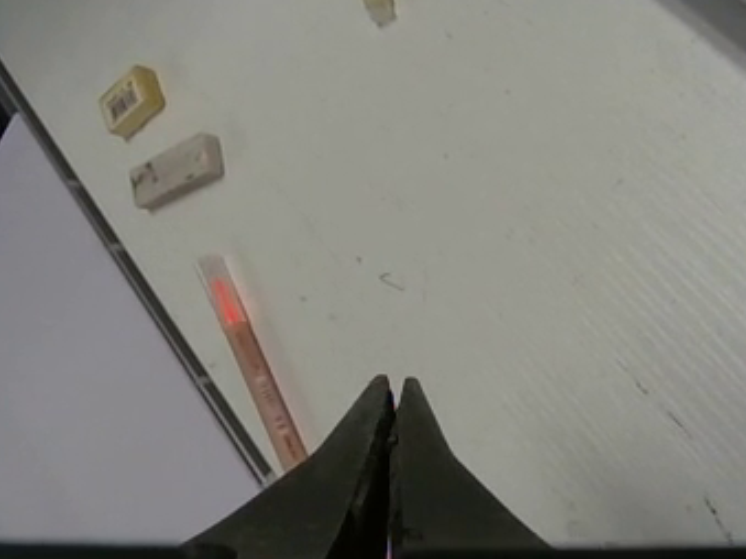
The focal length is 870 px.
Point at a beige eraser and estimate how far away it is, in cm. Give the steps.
Pixel: (130, 104)
Edge pixels: (107, 127), (157, 77)
Apparent span = √((157 − 107)² + (127 − 77)²) = 71 px
Actual span ≈ 3.7 cm
Depth = focal length × actual span ÷ apparent span = 870 × 3.7 ÷ 71 = 45.3 cm
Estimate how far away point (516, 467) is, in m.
0.333
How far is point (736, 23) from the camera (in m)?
0.294
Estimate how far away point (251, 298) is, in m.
0.407
